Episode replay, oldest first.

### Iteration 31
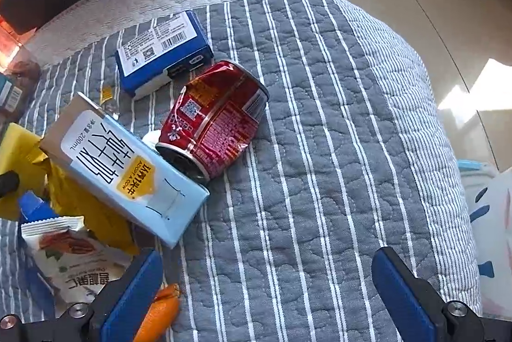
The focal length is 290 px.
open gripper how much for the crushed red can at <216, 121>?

6.4 cm


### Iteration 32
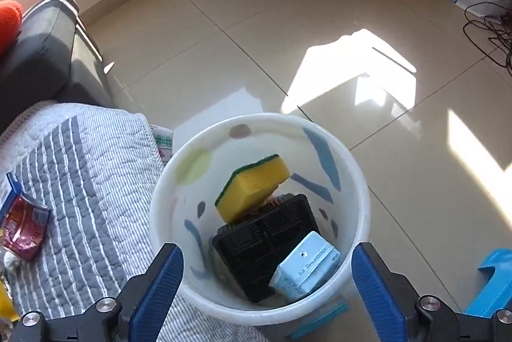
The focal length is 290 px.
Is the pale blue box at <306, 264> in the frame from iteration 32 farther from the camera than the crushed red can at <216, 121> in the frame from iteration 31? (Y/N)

Y

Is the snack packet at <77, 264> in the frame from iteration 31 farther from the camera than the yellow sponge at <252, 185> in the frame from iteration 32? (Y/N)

N


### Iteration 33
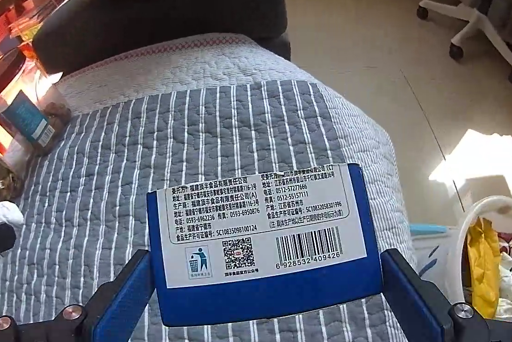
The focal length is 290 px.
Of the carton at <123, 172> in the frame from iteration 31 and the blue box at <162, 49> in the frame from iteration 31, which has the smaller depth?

the carton

